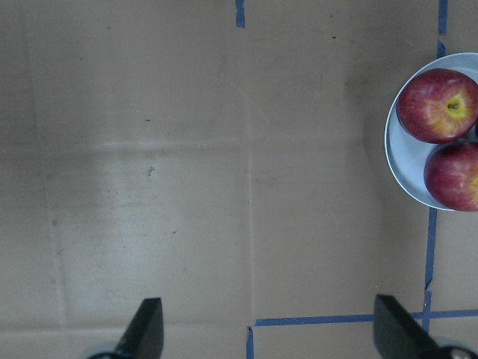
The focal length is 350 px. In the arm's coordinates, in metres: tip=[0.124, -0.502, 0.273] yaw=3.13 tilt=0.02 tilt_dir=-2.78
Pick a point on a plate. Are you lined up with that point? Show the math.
Plate: at (407, 153)
Where the gripper would land: (247, 205)
Gap right in the image ≈ 0.194 m
Gap up in the image ≈ 0.060 m
Image right, in the arm's axes = (cos(yaw), sin(yaw)) = (cos(3.13), sin(3.13)) = (-1.000, 0.012)
Image up, in the arm's axes = (-sin(yaw), cos(yaw)) = (-0.012, -1.000)
Move = gap right · image right + gap up · image up = 0.194 · (-1.000, 0.012) + 0.060 · (-0.012, -1.000) = (-0.195, -0.058) m
New position = tip + move = (0.124, -0.502) + (-0.195, -0.058) = (-0.071, -0.560) m
Distance to move = √((-0.195)² + (-0.058)²) = 0.203 m
Lined up (within 0.02 m)? 0.203 ≥ 0.02, so no
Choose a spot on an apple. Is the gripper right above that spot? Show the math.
Apple: at (437, 104)
Where the gripper would land: (247, 205)
Gap right in the image ≈ 0.191 m
Gap up in the image ≈ 0.111 m
Image right, in the arm's axes = (cos(yaw), sin(yaw)) = (cos(3.13), sin(3.13)) = (-1.000, 0.012)
Image up, in the arm's axes = (-sin(yaw), cos(yaw)) = (-0.012, -1.000)
Move = gap right · image right + gap up · image up = 0.191 · (-1.000, 0.012) + 0.111 · (-0.012, -1.000) = (-0.192, -0.109) m
New position = tip + move = (0.124, -0.502) + (-0.192, -0.109) = (-0.068, -0.611) m
Distance to move = √((-0.192)² + (-0.109)²) = 0.221 m
Lined up (within 0.02 m)? 0.221 ≥ 0.02, so no
